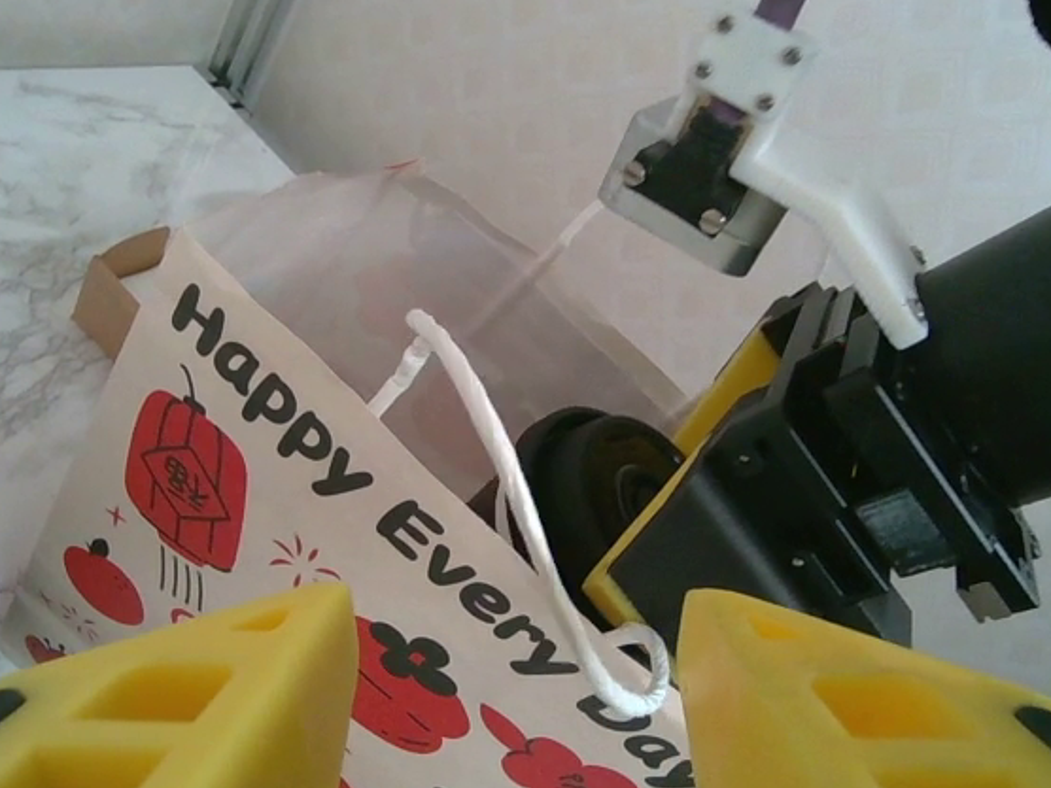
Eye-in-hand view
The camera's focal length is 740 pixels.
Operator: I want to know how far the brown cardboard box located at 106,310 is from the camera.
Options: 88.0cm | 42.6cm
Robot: 42.6cm
